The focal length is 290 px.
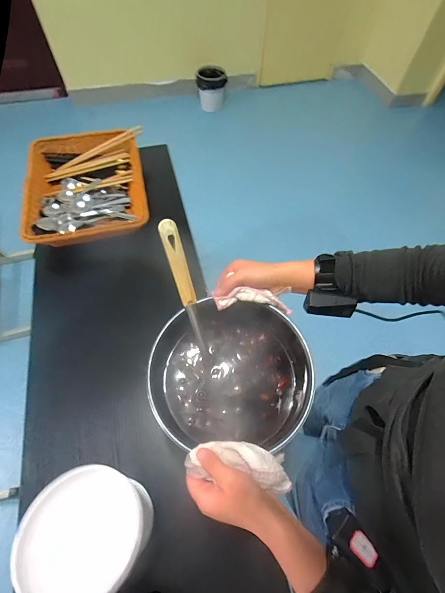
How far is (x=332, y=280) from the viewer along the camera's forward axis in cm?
42.7

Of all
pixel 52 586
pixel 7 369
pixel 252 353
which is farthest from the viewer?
pixel 7 369

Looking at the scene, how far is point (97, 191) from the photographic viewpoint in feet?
2.73

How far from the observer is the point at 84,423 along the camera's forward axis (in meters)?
0.56

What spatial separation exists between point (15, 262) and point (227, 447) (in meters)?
1.89

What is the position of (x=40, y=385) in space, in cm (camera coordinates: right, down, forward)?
(-37.0, 18.2, 58.6)

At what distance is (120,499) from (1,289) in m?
1.80

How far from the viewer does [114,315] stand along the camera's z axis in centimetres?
66.2

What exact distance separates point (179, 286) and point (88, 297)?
0.35 metres

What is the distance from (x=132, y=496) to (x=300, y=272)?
36.0cm

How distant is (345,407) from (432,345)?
0.911ft

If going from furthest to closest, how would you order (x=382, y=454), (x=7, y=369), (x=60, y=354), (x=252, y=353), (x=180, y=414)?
(x=7, y=369) > (x=60, y=354) > (x=252, y=353) > (x=180, y=414) > (x=382, y=454)

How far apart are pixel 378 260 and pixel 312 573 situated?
37.6 cm

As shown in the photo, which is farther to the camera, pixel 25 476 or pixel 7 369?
pixel 7 369

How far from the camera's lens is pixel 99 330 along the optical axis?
2.095 feet

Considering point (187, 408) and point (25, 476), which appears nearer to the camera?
point (187, 408)

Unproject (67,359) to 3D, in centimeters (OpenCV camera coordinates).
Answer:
(-32.9, 13.5, 61.3)

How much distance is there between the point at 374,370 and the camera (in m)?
0.48

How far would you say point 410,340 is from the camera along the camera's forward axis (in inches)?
24.52

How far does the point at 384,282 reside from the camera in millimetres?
428

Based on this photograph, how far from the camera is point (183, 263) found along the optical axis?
421mm

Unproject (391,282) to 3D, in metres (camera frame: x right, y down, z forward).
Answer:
(0.249, -0.020, 0.425)

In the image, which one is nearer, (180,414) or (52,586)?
(52,586)
